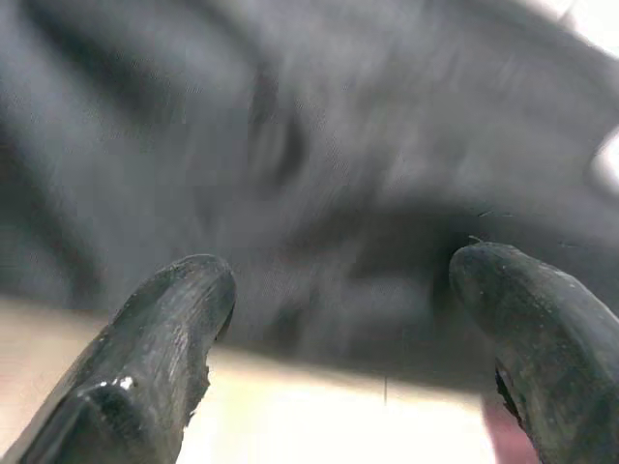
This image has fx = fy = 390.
The spot at pixel column 529, row 400 is at a depth of 2.8 in.
For the spot at pixel column 501, row 380 versus the spot at pixel column 57, row 402, the deeper object is the spot at pixel column 501, row 380.
The spot at pixel column 119, row 338 sits 2.4 in from the camera.
From the lens, the spot at pixel column 148, row 317 is about 2.6 in away.
Relative to the camera, the spot at pixel column 173, row 302 sits at a depth of 2.7 in.
The spot at pixel column 517, row 357 is at a depth of 2.9 in.
The distance separating the spot at pixel column 529, row 400 and the spot at pixel column 57, row 402 is roughly 3.1 in.
